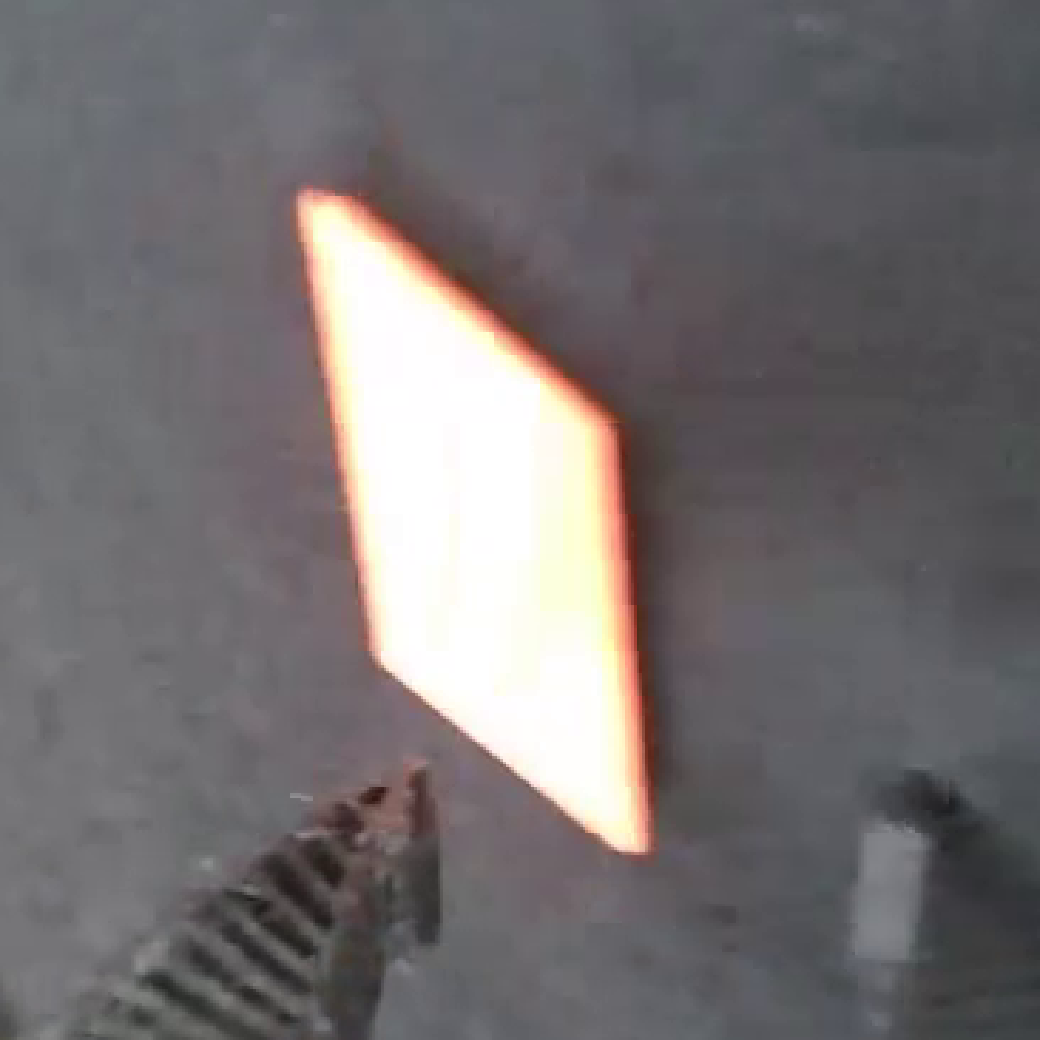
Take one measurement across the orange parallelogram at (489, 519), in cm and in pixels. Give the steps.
Actual size ≈ 3.0 cm
Edges: (356, 542), (619, 497)
Size in the image = √((619 − 356)² + (542 − 497)²) = 267 px
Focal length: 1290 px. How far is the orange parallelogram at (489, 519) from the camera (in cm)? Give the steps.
Depth = focal length × actual size / size in the image = 1290 × 3.0 / 267 = 14.5 cm
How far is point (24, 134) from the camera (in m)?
0.134
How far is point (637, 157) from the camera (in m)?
0.129
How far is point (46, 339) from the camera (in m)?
0.141
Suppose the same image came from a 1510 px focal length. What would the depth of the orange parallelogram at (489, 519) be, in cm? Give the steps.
Depth = focal length × actual size / size in the image = 1510 × 3.0 / 267 = 17.0 cm
